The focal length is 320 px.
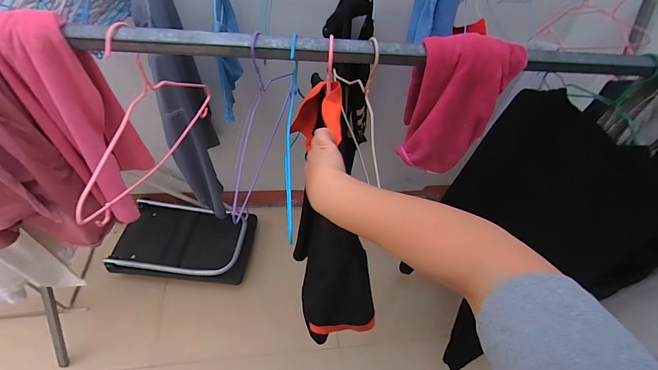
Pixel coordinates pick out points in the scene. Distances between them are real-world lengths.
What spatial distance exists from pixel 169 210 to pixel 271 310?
31.58 inches

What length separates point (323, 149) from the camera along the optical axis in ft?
1.517

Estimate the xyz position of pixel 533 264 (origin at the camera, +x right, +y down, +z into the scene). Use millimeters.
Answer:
(177, 69, 276)

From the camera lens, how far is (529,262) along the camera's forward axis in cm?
27.9

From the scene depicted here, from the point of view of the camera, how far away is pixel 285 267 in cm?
161.5

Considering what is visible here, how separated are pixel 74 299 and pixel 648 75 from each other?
2152 mm

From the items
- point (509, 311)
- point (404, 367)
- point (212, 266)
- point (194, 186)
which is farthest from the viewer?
point (212, 266)

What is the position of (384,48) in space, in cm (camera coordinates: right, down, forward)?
(8.2, -20.3, 47.5)

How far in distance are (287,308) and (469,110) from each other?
135.0cm

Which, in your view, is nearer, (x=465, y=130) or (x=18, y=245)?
(x=465, y=130)

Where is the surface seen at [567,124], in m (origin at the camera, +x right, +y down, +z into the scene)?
(0.586, -0.150, 0.785)

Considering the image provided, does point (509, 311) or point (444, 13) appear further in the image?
point (444, 13)

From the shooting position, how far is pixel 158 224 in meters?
1.716

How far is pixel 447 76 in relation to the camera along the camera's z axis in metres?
0.500

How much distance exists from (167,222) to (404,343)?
133.6cm

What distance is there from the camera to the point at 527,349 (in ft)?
0.760

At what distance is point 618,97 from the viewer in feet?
2.041

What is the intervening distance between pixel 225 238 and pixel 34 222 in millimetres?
995

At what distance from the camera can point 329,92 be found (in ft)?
1.716

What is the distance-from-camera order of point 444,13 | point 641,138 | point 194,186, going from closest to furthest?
point 641,138, point 444,13, point 194,186

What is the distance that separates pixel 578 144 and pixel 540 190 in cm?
25.9

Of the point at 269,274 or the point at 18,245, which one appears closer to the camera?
the point at 18,245

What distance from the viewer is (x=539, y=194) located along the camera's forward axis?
99.9 centimetres
